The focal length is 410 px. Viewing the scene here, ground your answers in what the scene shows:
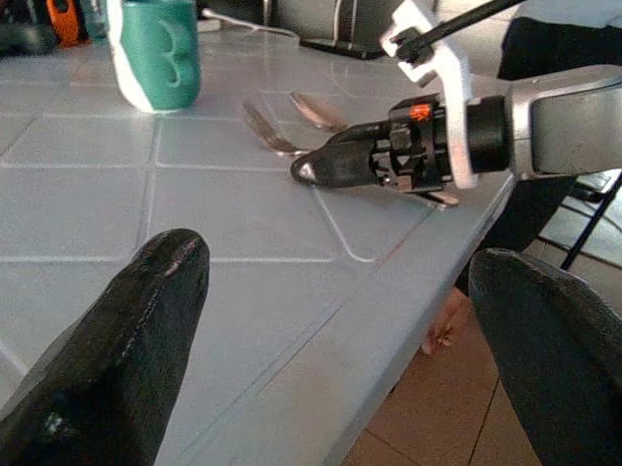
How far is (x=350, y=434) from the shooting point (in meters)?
0.147

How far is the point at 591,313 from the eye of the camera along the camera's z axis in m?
0.068

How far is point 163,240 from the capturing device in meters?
0.089

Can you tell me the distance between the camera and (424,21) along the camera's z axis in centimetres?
22.1

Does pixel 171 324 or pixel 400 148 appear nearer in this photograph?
pixel 171 324

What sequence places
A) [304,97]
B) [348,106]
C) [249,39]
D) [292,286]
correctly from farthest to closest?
[249,39] → [348,106] → [304,97] → [292,286]

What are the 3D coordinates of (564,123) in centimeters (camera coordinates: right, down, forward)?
(12.9, -5.6, 20.6)

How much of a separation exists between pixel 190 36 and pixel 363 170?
210 millimetres

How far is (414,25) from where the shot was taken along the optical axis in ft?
0.741

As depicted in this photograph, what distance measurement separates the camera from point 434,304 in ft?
0.664

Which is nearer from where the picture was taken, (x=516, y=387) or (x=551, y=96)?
(x=516, y=387)

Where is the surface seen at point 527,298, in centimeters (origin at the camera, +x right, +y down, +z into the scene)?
(4.2, 1.3, 7.9)

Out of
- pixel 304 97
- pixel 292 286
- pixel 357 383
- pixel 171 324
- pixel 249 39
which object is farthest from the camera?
pixel 249 39

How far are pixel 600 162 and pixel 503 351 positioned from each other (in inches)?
6.64

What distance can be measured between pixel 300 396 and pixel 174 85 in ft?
1.010

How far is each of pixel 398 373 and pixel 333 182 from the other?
13.1 centimetres

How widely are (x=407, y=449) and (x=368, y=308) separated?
0.787 m

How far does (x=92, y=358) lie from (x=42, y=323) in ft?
0.445

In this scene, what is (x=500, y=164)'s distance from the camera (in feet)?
0.767

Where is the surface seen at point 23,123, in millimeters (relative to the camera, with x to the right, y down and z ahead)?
(-240, -91, 338)

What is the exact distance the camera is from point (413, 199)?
0.276 m

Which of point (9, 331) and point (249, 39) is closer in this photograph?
point (9, 331)

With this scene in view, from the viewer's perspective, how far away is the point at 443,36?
0.699ft
